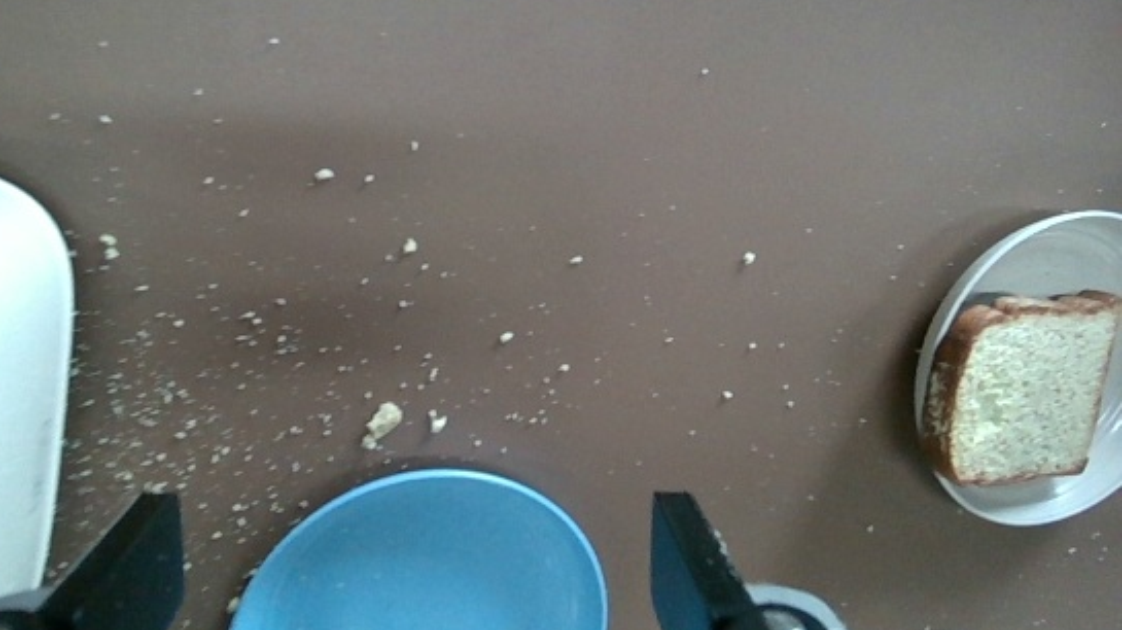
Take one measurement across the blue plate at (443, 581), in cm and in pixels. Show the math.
Actual size ~ 18.1 cm
Opposite edges: (252, 581), (604, 581)
Apparent size = 604 - 252 = 352 px
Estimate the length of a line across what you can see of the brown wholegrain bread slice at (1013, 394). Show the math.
Actual size ~ 10.9 cm
Opposite edges: (992, 485), (1036, 298)
Apparent size = sqrt((1036 - 992)**2 + (485 - 298)**2) = 192 px
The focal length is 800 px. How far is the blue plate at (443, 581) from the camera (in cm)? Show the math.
Distance from the camera = focal length * actual size / apparent size = 800 * 18.1 / 352 = 41.1 cm
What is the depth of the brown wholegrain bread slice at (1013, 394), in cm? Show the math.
Distance from the camera = focal length * actual size / apparent size = 800 * 10.9 / 192 = 45.4 cm
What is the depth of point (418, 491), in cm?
39.9
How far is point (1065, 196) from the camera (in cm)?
47.5
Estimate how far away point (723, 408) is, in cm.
44.8
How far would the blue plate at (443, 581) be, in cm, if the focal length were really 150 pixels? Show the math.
Distance from the camera = focal length * actual size / apparent size = 150 * 18.1 / 352 = 7.7 cm
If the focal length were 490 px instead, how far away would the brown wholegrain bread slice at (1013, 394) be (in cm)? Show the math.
Distance from the camera = focal length * actual size / apparent size = 490 * 10.9 / 192 = 27.8 cm
